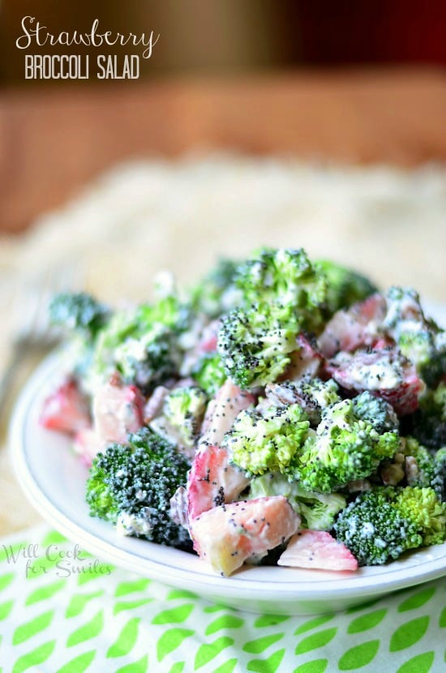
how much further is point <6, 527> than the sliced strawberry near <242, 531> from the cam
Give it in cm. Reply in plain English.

That's about 9.0 cm.

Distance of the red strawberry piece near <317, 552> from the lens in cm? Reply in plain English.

Close to 32.4 cm.

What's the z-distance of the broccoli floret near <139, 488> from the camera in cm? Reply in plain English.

34.3 cm from the camera.

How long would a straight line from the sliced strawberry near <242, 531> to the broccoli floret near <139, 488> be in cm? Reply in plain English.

My estimate is 4.0 cm.

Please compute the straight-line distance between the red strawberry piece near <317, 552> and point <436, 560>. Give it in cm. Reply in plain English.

Estimated: 3.4 cm.

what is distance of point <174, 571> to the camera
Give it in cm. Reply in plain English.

About 32.2 cm from the camera.

